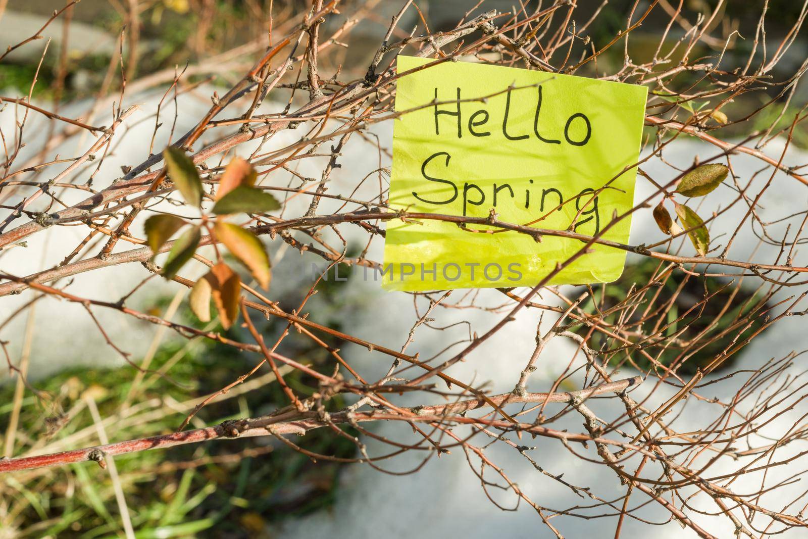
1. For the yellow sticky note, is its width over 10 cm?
no
